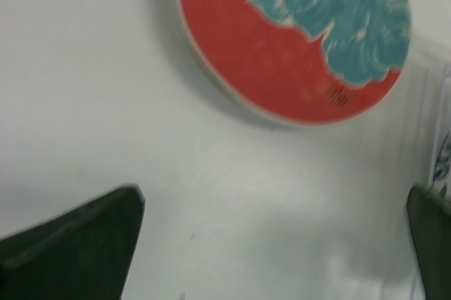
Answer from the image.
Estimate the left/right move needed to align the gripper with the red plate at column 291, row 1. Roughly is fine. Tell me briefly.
That's 9 millimeters to the right.
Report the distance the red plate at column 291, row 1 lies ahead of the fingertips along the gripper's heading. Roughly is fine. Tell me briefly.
Estimated 251 millimeters.
